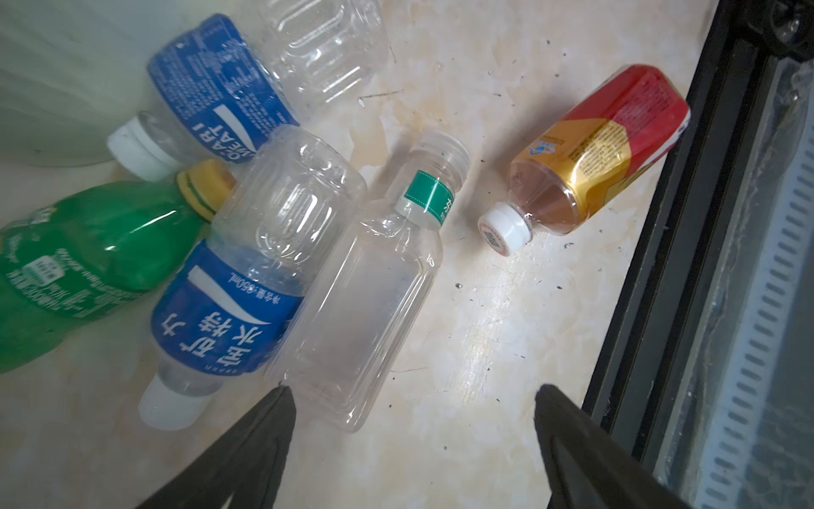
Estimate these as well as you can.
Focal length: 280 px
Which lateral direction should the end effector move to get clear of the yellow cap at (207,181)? right
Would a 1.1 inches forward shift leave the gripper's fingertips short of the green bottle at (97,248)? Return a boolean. True
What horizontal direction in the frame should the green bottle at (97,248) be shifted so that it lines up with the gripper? right
